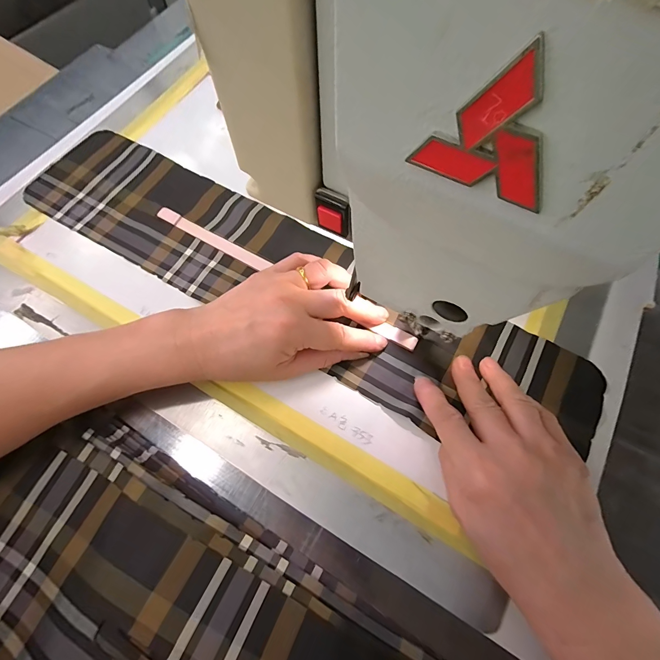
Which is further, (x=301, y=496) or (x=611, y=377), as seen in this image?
(x=611, y=377)

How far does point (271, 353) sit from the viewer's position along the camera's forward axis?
23.5 cm

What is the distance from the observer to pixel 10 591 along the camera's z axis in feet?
0.70

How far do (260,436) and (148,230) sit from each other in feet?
0.74

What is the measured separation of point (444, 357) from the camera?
279mm

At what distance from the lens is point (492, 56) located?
74 mm

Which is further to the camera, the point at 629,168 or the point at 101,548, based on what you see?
the point at 101,548

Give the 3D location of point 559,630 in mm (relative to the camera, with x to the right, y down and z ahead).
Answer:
(114, 149, 171)

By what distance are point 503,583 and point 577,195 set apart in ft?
0.66

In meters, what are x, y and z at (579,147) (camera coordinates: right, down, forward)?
(0.057, -0.042, 0.079)

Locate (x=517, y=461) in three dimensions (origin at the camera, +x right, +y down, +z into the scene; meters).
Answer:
(0.102, 0.072, 0.189)

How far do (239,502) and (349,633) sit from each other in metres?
0.10

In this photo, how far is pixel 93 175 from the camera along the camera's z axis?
1.177ft

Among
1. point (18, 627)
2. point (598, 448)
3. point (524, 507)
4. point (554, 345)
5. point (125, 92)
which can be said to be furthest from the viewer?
point (125, 92)

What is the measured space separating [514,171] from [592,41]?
2.7 cm

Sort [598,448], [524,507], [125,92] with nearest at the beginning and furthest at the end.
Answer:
[524,507], [598,448], [125,92]

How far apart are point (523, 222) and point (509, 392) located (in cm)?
16.6

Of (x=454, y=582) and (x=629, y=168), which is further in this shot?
(x=454, y=582)

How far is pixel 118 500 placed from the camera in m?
0.23

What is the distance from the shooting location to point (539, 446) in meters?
0.20

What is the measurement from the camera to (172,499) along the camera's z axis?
0.749 feet

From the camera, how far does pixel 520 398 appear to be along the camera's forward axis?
227 millimetres

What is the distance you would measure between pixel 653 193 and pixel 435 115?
53 mm
